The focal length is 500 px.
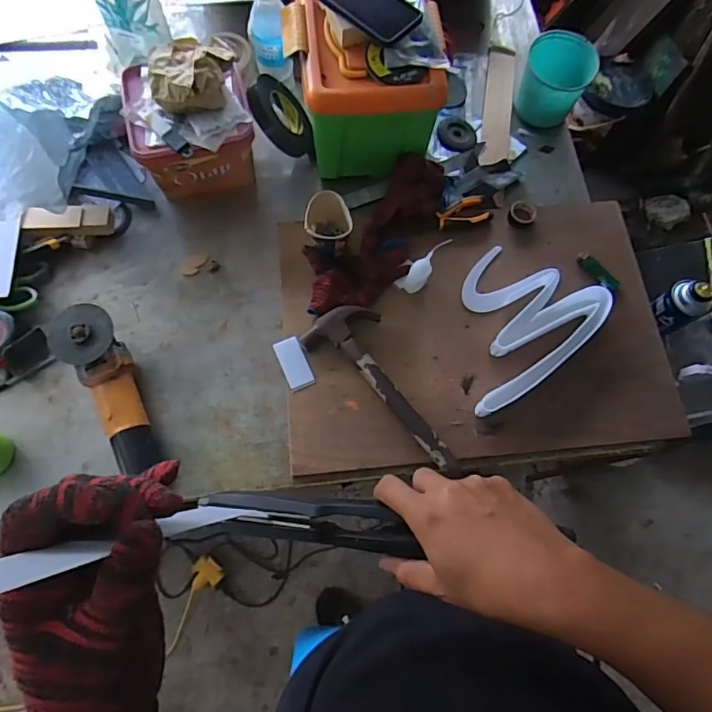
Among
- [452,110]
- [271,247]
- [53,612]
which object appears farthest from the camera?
[452,110]

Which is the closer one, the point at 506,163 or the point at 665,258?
the point at 506,163

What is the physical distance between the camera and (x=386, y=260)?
2.644ft

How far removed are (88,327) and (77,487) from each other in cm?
50.6

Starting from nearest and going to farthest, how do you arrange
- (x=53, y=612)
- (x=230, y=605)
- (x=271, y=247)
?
(x=53, y=612) < (x=271, y=247) < (x=230, y=605)

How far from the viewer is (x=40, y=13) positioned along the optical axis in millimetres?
1050

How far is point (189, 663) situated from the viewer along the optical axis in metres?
1.260

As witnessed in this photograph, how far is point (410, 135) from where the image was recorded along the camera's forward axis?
0.797m

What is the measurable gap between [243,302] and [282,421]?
207 mm

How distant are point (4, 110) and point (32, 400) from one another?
39.5cm

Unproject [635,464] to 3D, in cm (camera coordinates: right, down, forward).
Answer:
(79.5, 30.8, 141.6)

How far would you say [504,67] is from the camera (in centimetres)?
96.9

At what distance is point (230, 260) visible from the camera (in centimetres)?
83.3

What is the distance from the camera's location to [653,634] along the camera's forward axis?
1.027 ft

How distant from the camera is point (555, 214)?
2.813 feet

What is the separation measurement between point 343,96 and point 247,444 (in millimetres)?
521

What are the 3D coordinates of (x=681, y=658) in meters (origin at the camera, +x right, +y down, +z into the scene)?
(0.198, 0.184, 0.304)

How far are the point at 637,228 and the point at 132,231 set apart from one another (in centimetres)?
149.4

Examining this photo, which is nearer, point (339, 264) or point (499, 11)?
point (339, 264)

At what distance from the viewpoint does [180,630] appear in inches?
50.38

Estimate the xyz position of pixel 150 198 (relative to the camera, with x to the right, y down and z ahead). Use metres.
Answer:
(-0.353, -0.270, 0.856)

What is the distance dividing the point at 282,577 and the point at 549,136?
122.1 cm

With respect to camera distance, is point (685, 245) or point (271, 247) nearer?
point (271, 247)
